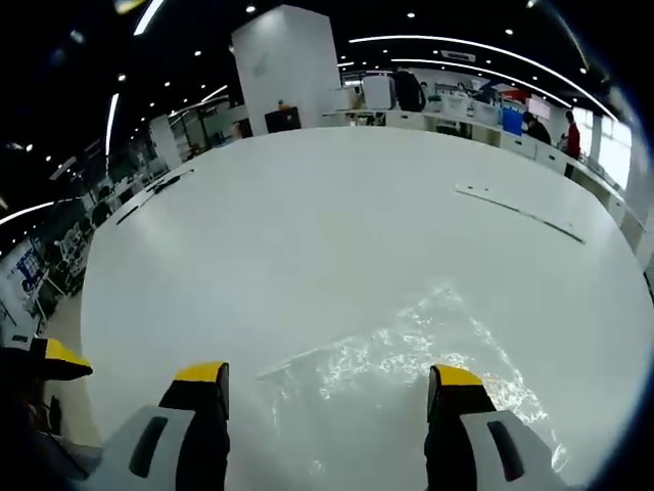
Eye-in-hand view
Need depth of the point at <330, 369> from the camera. I need it in centimetres.

~13.8 cm

Need depth of the point at <314, 396> from the camera. I need it in centimetres.

~12.4 cm

Need depth of the point at <441, 137> from the camera. I need it in centimetres.

~64.0 cm

